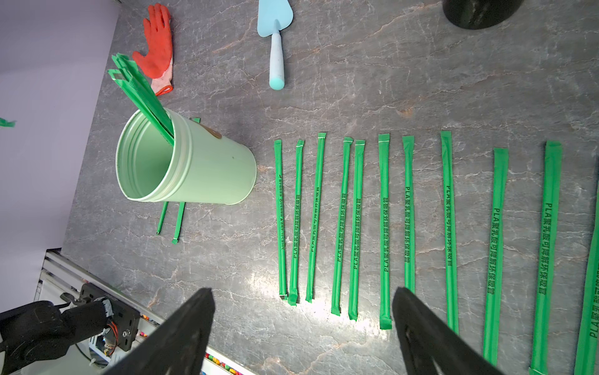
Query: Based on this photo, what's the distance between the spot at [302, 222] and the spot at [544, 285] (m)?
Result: 0.279 meters
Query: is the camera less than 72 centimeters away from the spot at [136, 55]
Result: yep
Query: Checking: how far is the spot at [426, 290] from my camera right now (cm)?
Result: 25.9 centimeters
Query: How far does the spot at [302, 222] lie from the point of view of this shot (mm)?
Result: 327 millimeters
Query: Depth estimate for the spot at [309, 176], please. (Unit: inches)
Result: 13.1 inches
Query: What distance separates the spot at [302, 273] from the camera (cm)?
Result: 31.7 centimeters
